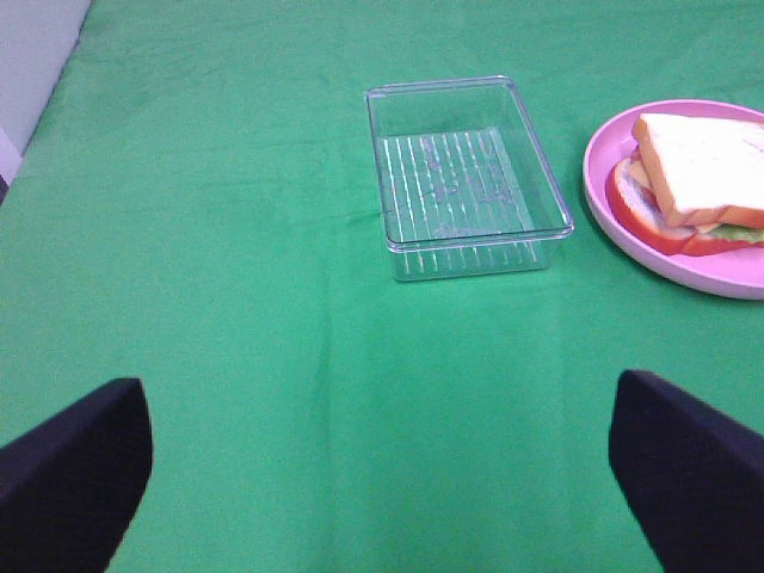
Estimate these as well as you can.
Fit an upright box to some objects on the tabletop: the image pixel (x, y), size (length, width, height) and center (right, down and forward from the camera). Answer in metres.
1. clear plastic container: [467, 185], [0.189, 0.131, 0.048], [0.062, -0.093, 0.484] m

